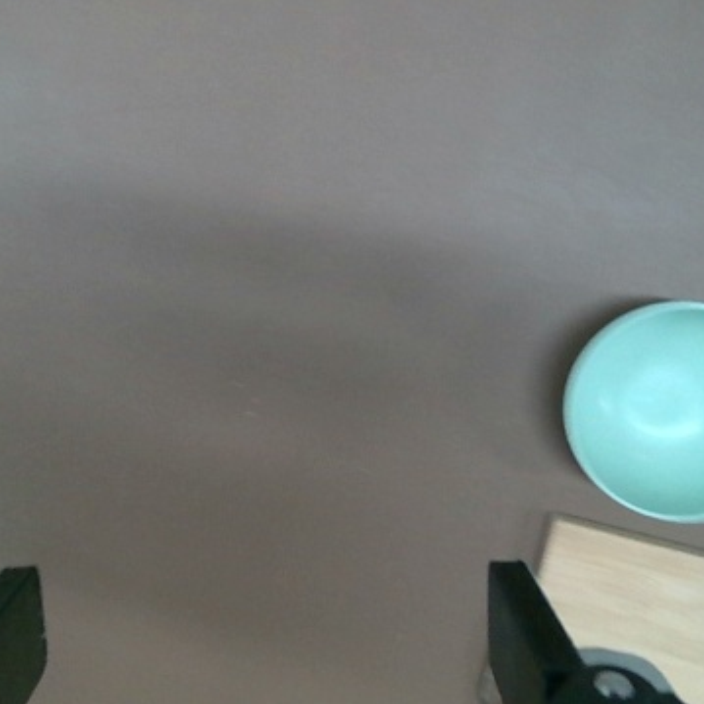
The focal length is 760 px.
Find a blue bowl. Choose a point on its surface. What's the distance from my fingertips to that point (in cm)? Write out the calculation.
Where the fingertips would meet: at (268, 575), depth: about 16.4 cm
Blue bowl: at (687, 408), depth: about 48.8 cm
Ahead = object depth - fingertip depth = 48.8 - 16.4 = 32.4 cm
Right of the fingertips: about 24.9 cm
Down from the fingertips: about 1.1 cm
Total distance = sqrt(ahead^2 + right^2 + down^2) = sqrt(32.4^2 + 24.9^2 + 1.1^2) = 40.9 cm
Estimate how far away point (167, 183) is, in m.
0.561
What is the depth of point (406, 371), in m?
0.538
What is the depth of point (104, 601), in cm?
60.3
